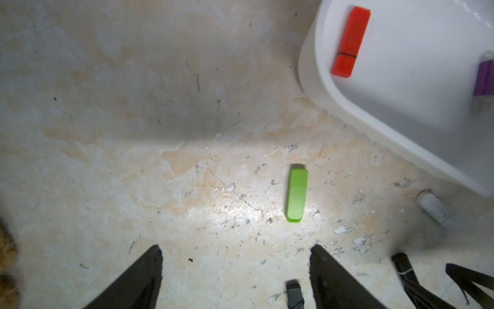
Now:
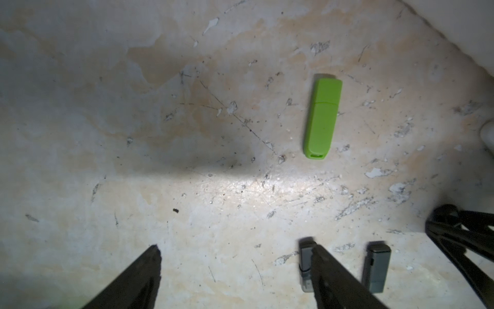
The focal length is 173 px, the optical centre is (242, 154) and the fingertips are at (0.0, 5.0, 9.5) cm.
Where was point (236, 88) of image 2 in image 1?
[234, 175]
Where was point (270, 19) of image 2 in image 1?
[257, 132]
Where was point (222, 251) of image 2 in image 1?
[225, 291]
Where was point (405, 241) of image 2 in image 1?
[372, 283]
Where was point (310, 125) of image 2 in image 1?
[288, 197]
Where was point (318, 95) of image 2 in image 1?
[292, 178]
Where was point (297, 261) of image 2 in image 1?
[286, 299]
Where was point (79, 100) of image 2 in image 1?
[126, 185]
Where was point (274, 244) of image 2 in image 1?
[267, 285]
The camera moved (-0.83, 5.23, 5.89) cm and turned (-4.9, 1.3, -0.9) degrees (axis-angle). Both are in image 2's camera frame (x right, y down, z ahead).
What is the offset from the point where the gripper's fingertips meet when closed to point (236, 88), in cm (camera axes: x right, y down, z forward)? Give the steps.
In image 1: (234, 175)
Lens distortion: small, but non-square pixels can throw off triangulation
Depth by eye ≈ 13.4 cm
Right of the camera ≈ -0.5 cm
Down from the camera ≈ -4.8 cm
Offset = (right, down, depth) - fingertips = (-0.5, -4.8, 13.4) - (0.0, 5.0, 9.5) = (-0.5, -9.8, 3.9) cm
If I closed now, would that point be between the fingertips? no
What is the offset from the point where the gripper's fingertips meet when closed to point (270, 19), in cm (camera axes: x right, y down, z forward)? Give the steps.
In image 1: (257, 132)
Lens distortion: small
With the camera's turn undone = (257, 132) rotated by (4.9, -1.3, 0.9) degrees = (254, 117)
Parallax in y = 117 - 19 = 98 px
Pixels from centre = 117 - 154 = -37 px
Depth = (focal length · move down - pixels from centre · move ahead) / parallax = (173 · 5.23 - (-37) · 5.89) / 98 = (904.79 - (-217.93)) / 98 = 1122.72 / 98 = 11.5 cm
Right of the camera ≈ 1.8 cm
Down from the camera ≈ -8.4 cm
Offset = (right, down, depth) - fingertips = (1.8, -8.4, 11.5) - (0.0, 5.0, 9.5) = (1.8, -13.4, 2.0) cm
If I closed now, would that point be between the fingertips? no
